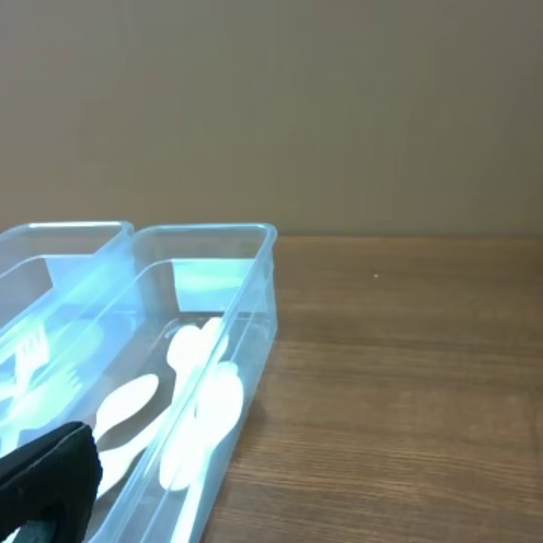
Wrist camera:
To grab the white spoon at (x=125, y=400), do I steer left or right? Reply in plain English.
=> Easy: left.
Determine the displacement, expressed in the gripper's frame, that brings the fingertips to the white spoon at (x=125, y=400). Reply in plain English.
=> The gripper should go 0.164 m left, 0.178 m down and 0.229 m forward.
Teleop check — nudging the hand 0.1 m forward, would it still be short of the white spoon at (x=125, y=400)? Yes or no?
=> yes
